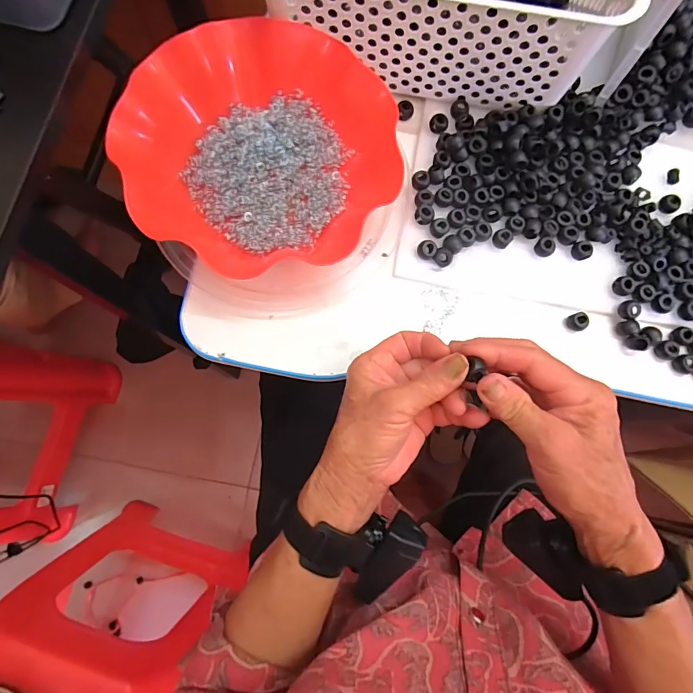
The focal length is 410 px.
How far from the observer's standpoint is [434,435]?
100.1cm

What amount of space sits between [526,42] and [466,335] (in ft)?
0.789

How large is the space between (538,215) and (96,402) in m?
0.959

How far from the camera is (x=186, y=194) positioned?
1.226ft

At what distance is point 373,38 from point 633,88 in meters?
0.245

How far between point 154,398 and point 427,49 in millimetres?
912

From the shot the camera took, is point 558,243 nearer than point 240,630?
No

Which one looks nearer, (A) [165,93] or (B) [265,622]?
(B) [265,622]

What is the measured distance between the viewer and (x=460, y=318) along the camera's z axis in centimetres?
37.9

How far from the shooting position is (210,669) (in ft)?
0.928

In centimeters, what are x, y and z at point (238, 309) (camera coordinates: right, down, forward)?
(-9.7, -3.3, 37.1)

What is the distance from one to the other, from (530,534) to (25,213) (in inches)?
16.81

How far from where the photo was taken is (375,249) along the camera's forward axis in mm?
383

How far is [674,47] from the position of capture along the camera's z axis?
15.14 inches

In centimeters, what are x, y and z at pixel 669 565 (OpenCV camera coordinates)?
(19.8, 13.5, 25.2)

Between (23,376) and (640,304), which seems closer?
(640,304)

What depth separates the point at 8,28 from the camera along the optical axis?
30.0cm

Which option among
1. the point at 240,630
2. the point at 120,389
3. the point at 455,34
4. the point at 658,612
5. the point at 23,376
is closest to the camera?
the point at 658,612

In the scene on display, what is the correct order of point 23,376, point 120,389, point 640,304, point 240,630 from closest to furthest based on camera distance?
point 240,630, point 640,304, point 23,376, point 120,389

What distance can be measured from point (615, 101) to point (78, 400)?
1.034 m

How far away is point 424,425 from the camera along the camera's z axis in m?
0.315

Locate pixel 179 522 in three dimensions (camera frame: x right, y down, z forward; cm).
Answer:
(-36.6, 38.8, 90.8)

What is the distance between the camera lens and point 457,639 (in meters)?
0.295
